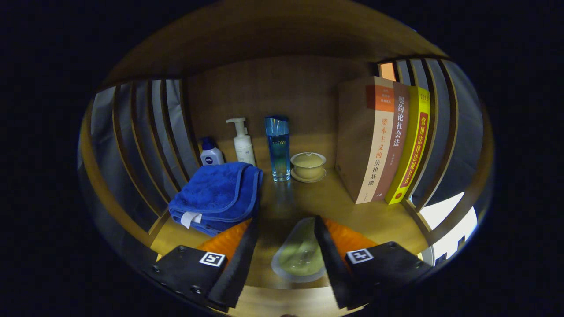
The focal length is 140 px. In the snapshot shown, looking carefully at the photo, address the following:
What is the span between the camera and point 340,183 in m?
0.35

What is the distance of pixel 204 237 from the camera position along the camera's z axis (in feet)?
0.67

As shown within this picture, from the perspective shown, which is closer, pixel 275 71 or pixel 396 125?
pixel 396 125

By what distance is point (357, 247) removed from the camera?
76mm

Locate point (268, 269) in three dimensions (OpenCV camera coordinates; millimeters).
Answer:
(-26, 178, 156)

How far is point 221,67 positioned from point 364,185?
1.560 ft

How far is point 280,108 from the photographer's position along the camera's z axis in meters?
0.34

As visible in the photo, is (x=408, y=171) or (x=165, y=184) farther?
(x=165, y=184)

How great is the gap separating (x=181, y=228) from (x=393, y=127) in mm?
457

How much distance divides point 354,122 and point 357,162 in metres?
0.09

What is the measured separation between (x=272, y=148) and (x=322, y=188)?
164 millimetres

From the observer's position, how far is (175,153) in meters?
0.29

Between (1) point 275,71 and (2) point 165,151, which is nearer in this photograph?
(2) point 165,151

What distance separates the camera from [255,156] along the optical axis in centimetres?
40.8

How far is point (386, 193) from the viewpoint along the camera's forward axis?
0.846ft

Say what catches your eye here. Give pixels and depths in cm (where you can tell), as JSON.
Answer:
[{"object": "lidded cup", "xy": [308, 166], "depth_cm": 32.3}, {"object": "wooden countertop", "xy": [379, 218], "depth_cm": 22.4}, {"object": "tall blue glass bottle", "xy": [278, 147]}, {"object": "folded blue towel", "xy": [218, 196], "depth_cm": 22.5}]

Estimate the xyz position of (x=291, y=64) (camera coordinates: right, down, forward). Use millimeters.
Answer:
(14, -285, 275)

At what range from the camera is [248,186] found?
0.25 meters
